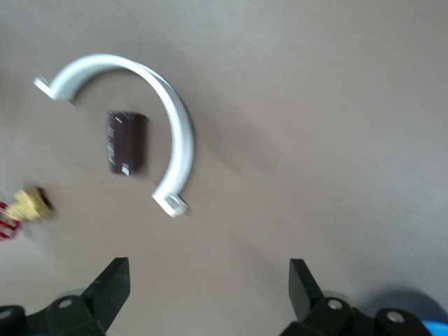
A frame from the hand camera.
**How wide must the gripper open to fit around the dark capacitor at column 126, row 142? Tell me briefly.**
About 3.6 cm.

**What is the true length of the dark capacitor at column 126, row 142, not its size in pixels? Tell me briefly.**
Around 6.1 cm, longest side.

